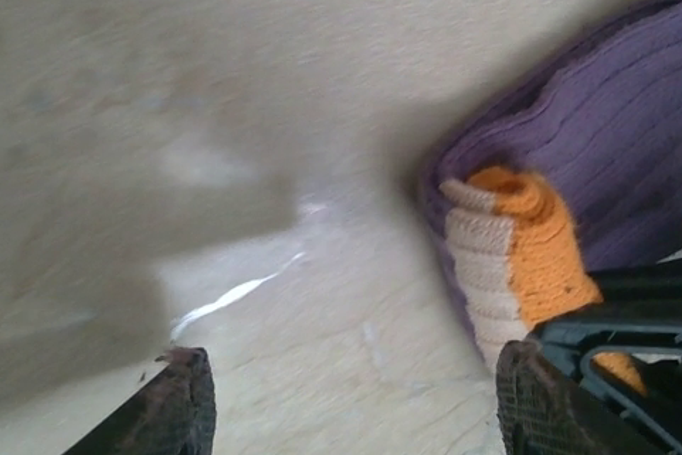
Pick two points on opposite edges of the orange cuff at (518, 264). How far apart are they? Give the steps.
Real size ≈ 3.6 cm
Edge pixels: (484, 171), (540, 322)
Size in pixels = sqrt((540 - 484)^2 + (322 - 171)^2) = 161 px
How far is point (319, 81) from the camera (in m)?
0.103
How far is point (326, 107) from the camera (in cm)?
10.5
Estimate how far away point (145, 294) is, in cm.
9.8
